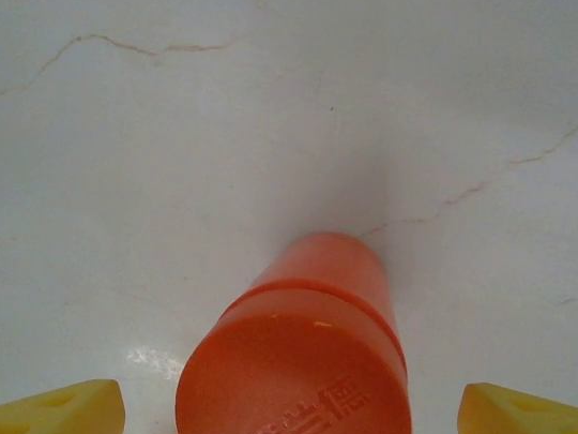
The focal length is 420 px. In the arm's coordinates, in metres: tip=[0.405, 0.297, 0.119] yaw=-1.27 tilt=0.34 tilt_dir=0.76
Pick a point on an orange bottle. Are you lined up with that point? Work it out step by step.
Orange bottle: at (292, 412)
Where the gripper would land: (290, 401)
Offset right in the image ≈ 0.002 m
Offset up in the image ≈ 0.002 m
Image right, in the arm's axes = (cos(yaw), sin(yaw)) = (cos(-1.27), sin(-1.27)) = (0.296, -0.955)
Image up, in the arm's axes = (-sin(yaw), cos(yaw)) = (0.955, 0.296)
Move = offset right * image right + offset up * image up = 0.002 * (0.296, -0.955) + 0.002 * (0.955, 0.296) = (0.003, -0.001) m
New position = tip + move = (0.405, 0.297) + (0.003, -0.001) = (0.408, 0.296) m
Distance to move = sqrt(0.003^2 + (-0.001)^2) = 0.003 m
Lined up (within 0.02 m)? 0.003 < 0.02, so yes
